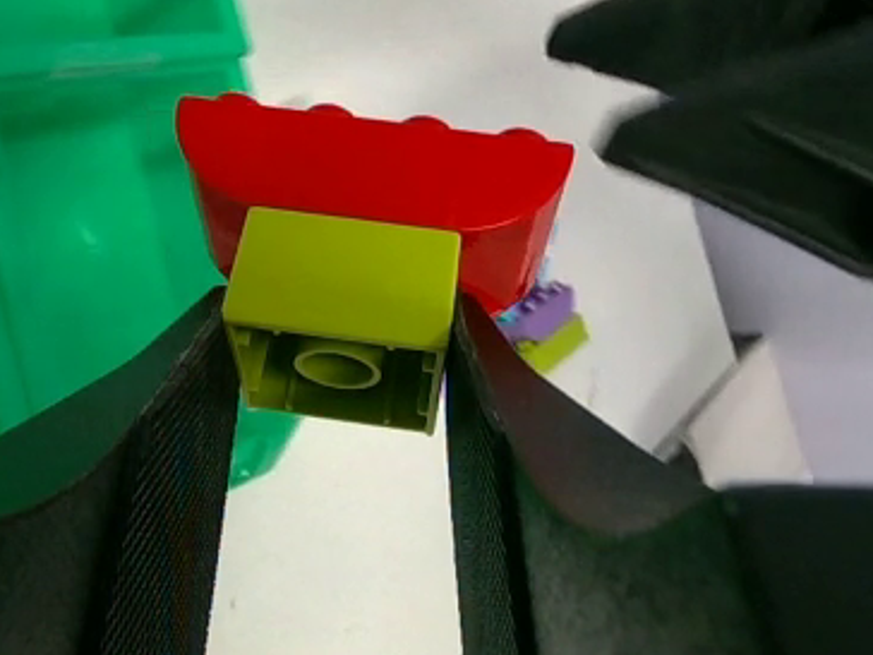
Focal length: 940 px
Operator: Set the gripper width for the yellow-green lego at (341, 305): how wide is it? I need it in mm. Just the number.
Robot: 31
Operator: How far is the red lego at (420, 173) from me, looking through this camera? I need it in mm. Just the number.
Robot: 142
